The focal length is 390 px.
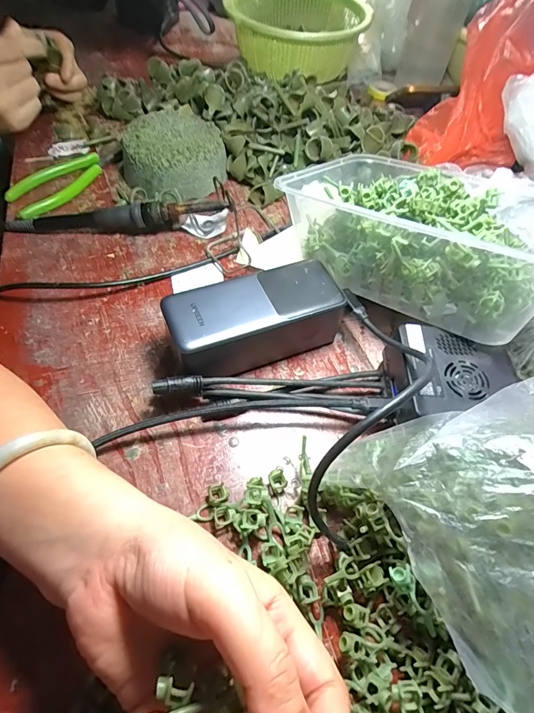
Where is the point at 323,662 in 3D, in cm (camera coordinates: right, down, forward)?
(2.3, 12.6, 16.2)

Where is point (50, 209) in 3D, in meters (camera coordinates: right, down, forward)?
(-0.213, -0.144, 0.386)

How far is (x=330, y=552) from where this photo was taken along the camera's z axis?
239 mm

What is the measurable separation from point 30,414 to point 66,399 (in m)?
0.06

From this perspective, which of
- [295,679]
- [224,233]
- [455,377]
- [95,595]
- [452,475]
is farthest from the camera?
[224,233]

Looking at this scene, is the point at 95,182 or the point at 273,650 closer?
the point at 273,650

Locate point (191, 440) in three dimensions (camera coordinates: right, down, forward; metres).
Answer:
(-0.053, 0.058, 0.273)

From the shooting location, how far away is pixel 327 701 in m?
0.15

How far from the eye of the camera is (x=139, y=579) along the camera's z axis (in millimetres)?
155

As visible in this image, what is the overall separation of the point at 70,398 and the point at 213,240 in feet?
0.65

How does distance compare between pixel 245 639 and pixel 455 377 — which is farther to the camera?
pixel 455 377

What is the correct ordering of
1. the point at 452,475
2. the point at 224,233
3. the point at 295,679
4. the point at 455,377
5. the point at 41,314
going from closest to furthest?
the point at 295,679
the point at 452,475
the point at 455,377
the point at 41,314
the point at 224,233

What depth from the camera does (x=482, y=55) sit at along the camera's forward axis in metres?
0.38

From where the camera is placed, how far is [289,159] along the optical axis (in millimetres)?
435

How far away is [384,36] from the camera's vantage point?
0.60 meters

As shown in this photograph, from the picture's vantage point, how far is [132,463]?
0.26 metres

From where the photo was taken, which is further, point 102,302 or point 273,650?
point 102,302

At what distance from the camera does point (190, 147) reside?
1.297 feet

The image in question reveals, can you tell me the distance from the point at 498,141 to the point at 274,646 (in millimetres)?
475

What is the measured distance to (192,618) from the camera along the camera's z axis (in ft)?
0.47

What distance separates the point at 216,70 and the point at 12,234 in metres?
0.33

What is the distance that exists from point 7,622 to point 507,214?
449mm

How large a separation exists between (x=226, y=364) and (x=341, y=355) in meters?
0.10
